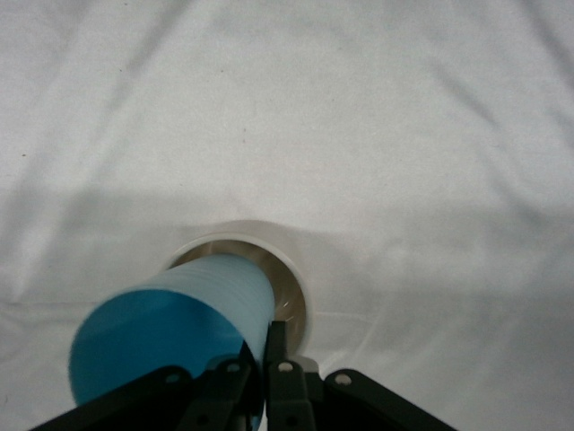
Query: whats closer to the camera the cloth at (359,108) or the blue cup at (170,332)
A. the blue cup B. the cloth
Result: A.
Query: How far off is the cloth at (359,108) from the blue cup at (170,332)?
A. 200 millimeters B. 422 millimeters C. 45 millimeters D. 95 millimeters
Result: A.
Query: please estimate depth for the surface at (256,371)
A. 62 millimeters B. 128 millimeters C. 15 millimeters D. 30 millimeters
Result: B.
Query: The surface at (499,50) — depth?
A. 164 millimeters B. 251 millimeters
Result: B.
Query: Which is farther from the spot the photo was taken from, the surface at (186,313) or the surface at (300,290)?
A. the surface at (300,290) B. the surface at (186,313)
Result: A.
Query: Find the distance between the surface at (423,210) and the camera.
A. 268 millimeters B. 56 millimeters C. 122 millimeters
Result: A.
